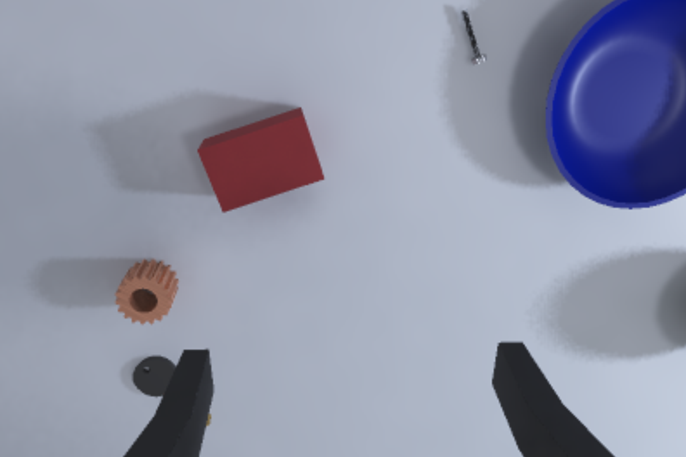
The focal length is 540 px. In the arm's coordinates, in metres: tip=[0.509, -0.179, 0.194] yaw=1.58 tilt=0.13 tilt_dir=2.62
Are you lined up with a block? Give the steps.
Block: pixel (260, 160)
Going straight down, the gripper lands at: (320, 214)
Gap right in the image ≈ -0.029 m
Gap up in the image ≈ 0.036 m
Image right, in the arm's axes = (cos(yaw), sin(yaw)) = (cos(1.58), sin(1.58)) = (-0.009, 1.000)
Image up, in the arm's axes = (-sin(yaw), cos(yaw)) = (-1.000, -0.009)
Move = gap right × image right + gap up × image up = -0.029 × (-0.009, 1.000) + 0.036 × (-1.000, -0.009) = (-0.036, -0.029) m
New position = tip + move = (0.509, -0.179) + (-0.036, -0.029) = (0.473, -0.208) m
Length of the move = √((-0.036)² + (-0.029)²) = 0.046 m
Lined up (within 0.02 m)? 0.046 ≥ 0.02, so no
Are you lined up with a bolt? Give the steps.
Bolt: pixel (472, 38)
Going straight down, the gripper lands at: (320, 214)
Gap right in the image ≈ 0.073 m
Gap up in the image ≈ 0.087 m
Image right, in the arm's axes = (cos(yaw), sin(yaw)) = (cos(1.58), sin(1.58)) = (-0.009, 1.000)
Image up, in the arm's axes = (-sin(yaw), cos(yaw)) = (-1.000, -0.009)
Move = gap right × image right + gap up × image up = 0.073 × (-0.009, 1.000) + 0.087 × (-1.000, -0.009) = (-0.088, 0.072) m
New position = tip + move = (0.509, -0.179) + (-0.088, 0.072) = (0.421, -0.107) m
Length of the move = √((-0.088)² + 0.072²) = 0.114 m
Lined up (within 0.02 m)? 0.114 ≥ 0.02, so no
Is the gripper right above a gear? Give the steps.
Gear: pixel (144, 300)
Going straight down, the gripper lands at: (320, 214)
Gap right in the image ≈ -0.092 m
Gap up in the image ≈ -0.039 m
Image right, in the arm's axes = (cos(yaw), sin(yaw)) = (cos(1.58), sin(1.58)) = (-0.009, 1.000)
Image up, in the arm's axes = (-sin(yaw), cos(yaw)) = (-1.000, -0.009)
Move = gap right × image right + gap up × image up = -0.092 × (-0.009, 1.000) + (-0.039) × (-1.000, -0.009) = (0.040, -0.092) m
New position = tip + move = (0.509, -0.179) + (0.040, -0.092) = (0.549, -0.271) m
Length of the move = √(0.040² + (-0.092)²) = 0.100 m
Lined up (within 0.02 m)? 0.100 ≥ 0.02, so no
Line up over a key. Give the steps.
Key: pixel (155, 376)
Going straight down, the gripper lands at: (320, 214)
Gap right in the image ≈ -0.094 m
Gap up in the image ≈ -0.090 m
Image right, in the arm's axes = (cos(yaw), sin(yaw)) = (cos(1.58), sin(1.58)) = (-0.009, 1.000)
Image up, in the arm's axes = (-sin(yaw), cos(yaw)) = (-1.000, -0.009)
Move = gap right × image right + gap up × image up = -0.094 × (-0.009, 1.000) + (-0.090) × (-1.000, -0.009) = (0.091, -0.093) m
New position = tip + move = (0.509, -0.179) + (0.091, -0.093) = (0.600, -0.272) m
Length of the move = √(0.091² + (-0.093)²) = 0.130 m
Lined up to begin with (within 0.02 m)? 0.130 ≥ 0.02, so no
